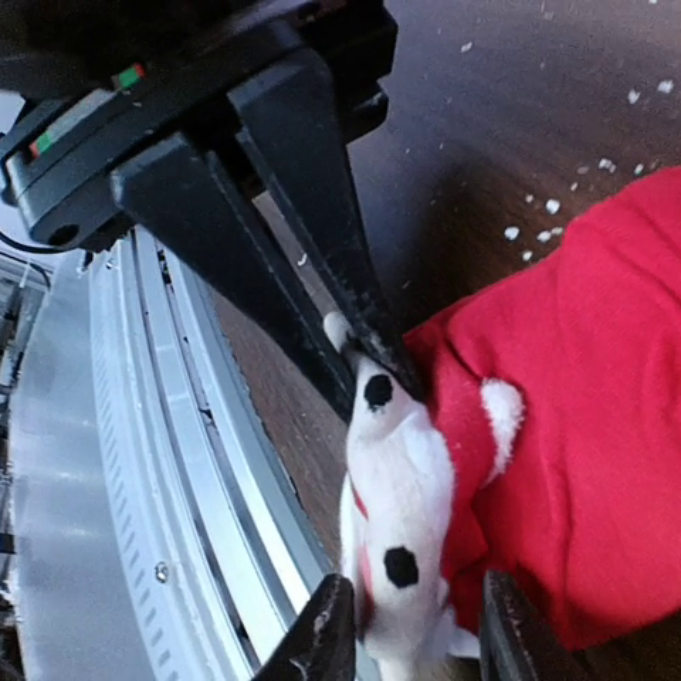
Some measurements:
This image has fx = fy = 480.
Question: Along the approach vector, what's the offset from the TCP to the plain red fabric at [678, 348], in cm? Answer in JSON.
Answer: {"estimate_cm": 0.9}

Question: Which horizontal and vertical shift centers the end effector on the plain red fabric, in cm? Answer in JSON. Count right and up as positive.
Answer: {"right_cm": 4.8, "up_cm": 5.3}

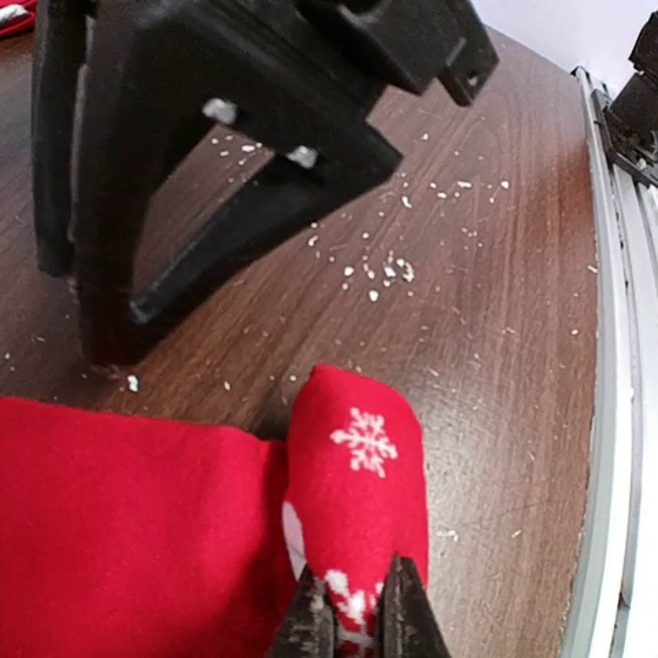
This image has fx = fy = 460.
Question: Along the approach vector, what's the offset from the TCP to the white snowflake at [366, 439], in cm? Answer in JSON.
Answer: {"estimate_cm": 1.6}

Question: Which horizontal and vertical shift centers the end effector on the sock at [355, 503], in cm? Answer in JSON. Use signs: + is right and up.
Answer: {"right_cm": -0.1, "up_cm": 2.2}

